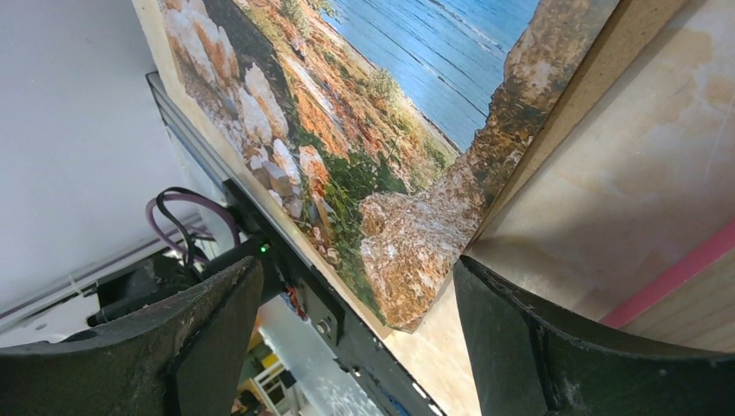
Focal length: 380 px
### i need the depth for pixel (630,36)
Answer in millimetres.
75 mm

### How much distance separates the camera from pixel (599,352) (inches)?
2.3 in

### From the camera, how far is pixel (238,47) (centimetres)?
21.8 cm

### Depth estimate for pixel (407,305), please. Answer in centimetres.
21.1 cm

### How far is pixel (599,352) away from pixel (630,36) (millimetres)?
63 mm

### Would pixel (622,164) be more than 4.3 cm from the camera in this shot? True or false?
true

